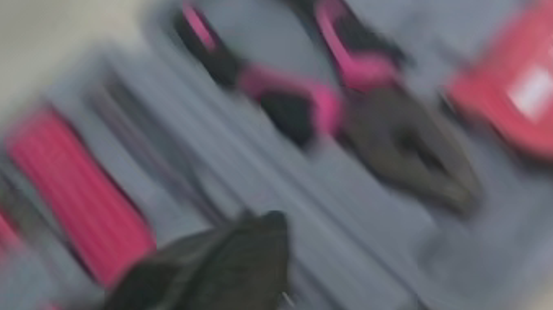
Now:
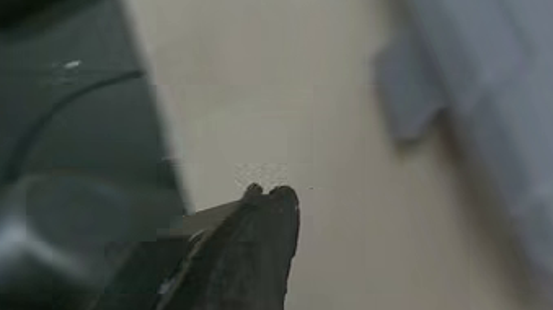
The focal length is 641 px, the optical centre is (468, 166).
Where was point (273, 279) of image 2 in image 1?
on the gripper
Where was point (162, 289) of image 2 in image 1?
on the gripper
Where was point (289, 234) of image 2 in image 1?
on the gripper
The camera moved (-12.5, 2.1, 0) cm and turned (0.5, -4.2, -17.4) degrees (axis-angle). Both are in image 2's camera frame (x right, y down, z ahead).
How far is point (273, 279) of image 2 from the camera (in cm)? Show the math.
Same point in image 1: it moves with the camera, so can't triangulate
Depth by eye ≈ 8.8 cm
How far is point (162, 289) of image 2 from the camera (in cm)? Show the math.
Same point in image 1: it moves with the camera, so can't triangulate
Depth by eye ≈ 6.2 cm
